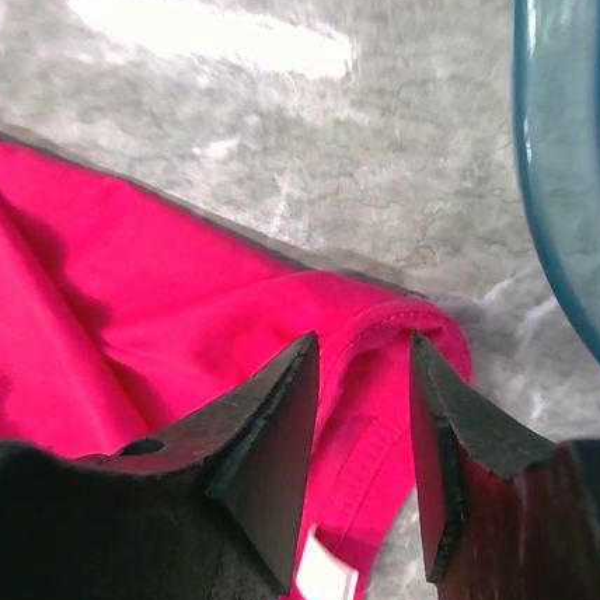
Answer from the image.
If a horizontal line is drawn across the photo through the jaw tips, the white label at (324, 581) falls below it.
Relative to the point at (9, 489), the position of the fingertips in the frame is higher.
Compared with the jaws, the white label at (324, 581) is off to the left.
